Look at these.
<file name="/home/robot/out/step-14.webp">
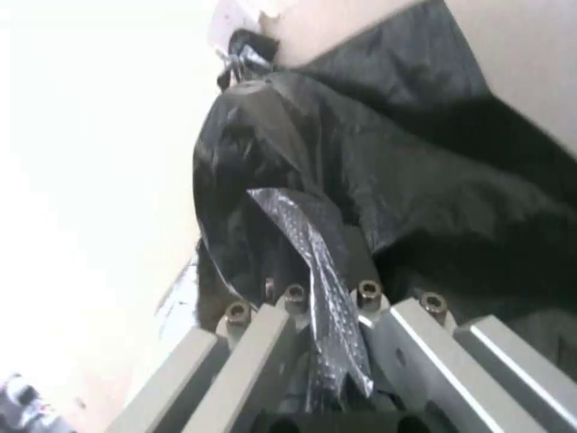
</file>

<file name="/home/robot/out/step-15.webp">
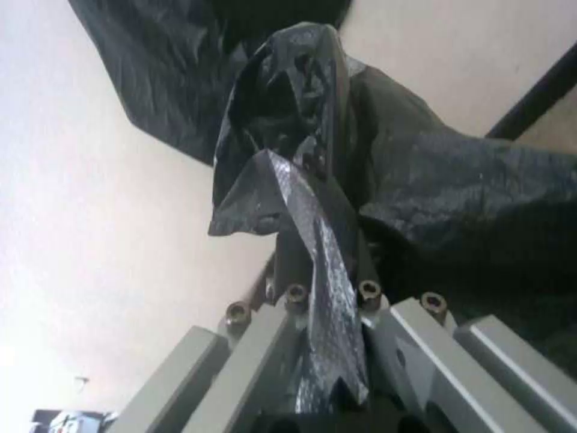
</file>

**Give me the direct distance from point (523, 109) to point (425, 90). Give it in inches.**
7.7

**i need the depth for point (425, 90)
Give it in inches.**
19.7

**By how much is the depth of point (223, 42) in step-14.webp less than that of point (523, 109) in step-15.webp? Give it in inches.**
9.6

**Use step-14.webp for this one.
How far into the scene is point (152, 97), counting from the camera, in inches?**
13.4

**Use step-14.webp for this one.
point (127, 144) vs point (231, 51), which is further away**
point (127, 144)

